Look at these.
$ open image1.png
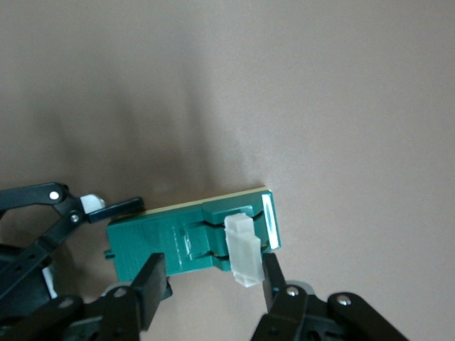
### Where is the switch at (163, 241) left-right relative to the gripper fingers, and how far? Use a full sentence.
Lining my fingers up with the switch at (163, 241) takes a sideways move of 0.035 m left.

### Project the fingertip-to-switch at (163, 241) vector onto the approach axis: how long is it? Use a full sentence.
In the pointing direction, the distance still to close between the jaws and the switch at (163, 241) is 0.031 m.

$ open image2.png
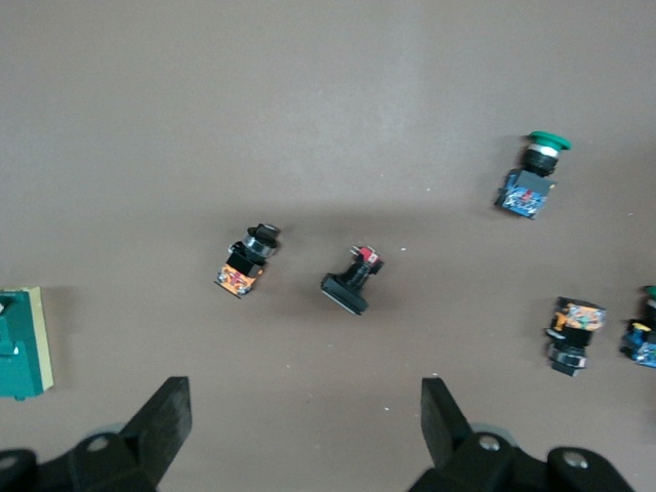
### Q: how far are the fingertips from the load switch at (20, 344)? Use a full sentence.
The gap between the jaw tips and the load switch at (20, 344) is about 0.417 m.

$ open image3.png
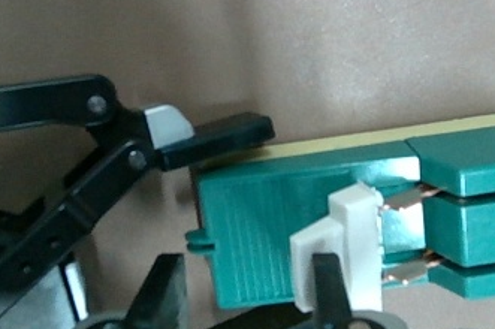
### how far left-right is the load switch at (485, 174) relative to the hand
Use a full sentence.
Compared with the fingertips, the load switch at (485, 174) sits off to the side by 0.069 m right.

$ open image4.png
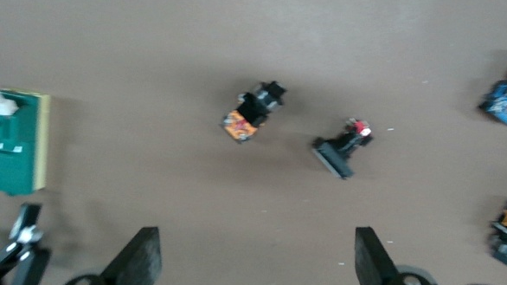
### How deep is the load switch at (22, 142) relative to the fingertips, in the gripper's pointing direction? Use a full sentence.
The axial distance from the jaws to the load switch at (22, 142) is 0.215 m.

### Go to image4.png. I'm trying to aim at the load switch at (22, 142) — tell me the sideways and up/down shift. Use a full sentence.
To aim the arm at the load switch at (22, 142), jog it 0.277 m left and 0.007 m up.

